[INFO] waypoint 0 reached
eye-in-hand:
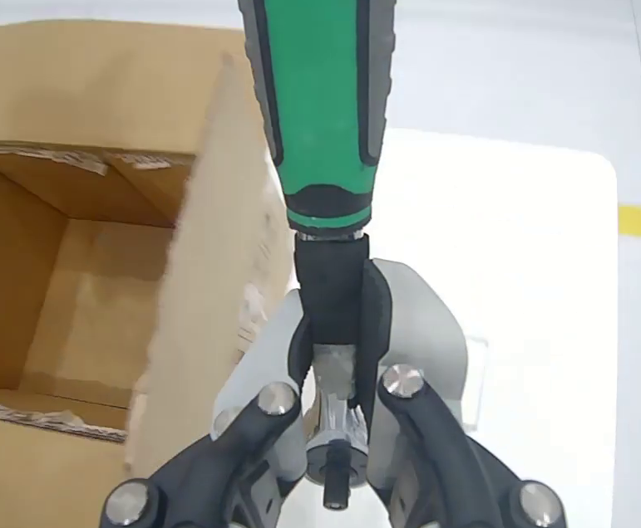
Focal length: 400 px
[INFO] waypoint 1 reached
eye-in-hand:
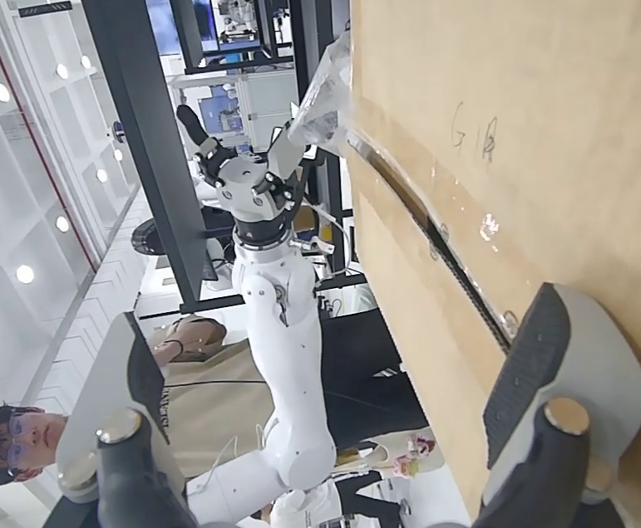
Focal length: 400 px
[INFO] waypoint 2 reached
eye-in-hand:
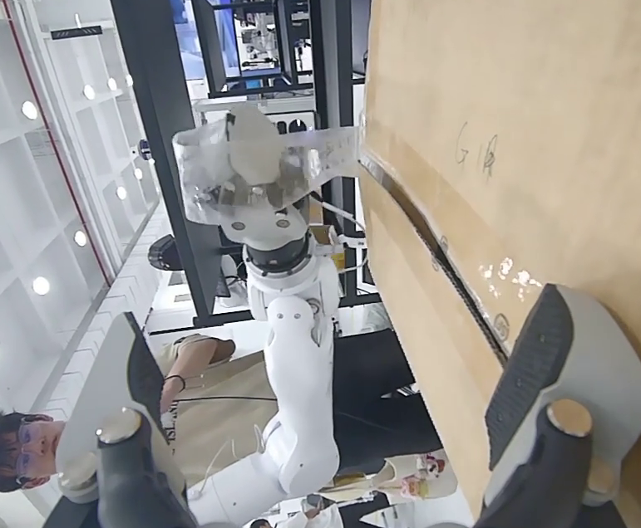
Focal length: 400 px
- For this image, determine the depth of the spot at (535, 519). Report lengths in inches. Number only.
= 2.3
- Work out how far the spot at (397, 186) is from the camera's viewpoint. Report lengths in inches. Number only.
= 9.1
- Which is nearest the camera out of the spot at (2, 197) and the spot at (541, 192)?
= spot at (541, 192)
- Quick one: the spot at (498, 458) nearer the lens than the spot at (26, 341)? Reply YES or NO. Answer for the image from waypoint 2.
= YES
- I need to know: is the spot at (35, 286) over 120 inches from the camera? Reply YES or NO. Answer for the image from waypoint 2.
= YES
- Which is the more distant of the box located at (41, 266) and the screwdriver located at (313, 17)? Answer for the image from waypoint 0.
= box
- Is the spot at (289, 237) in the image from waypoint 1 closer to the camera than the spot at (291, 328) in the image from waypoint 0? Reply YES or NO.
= NO
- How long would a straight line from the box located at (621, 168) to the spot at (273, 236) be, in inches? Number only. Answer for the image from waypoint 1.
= 17.3
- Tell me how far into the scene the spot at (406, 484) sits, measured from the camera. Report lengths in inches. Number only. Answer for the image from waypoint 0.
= 3.3
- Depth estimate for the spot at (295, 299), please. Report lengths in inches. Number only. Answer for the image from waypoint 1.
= 21.9
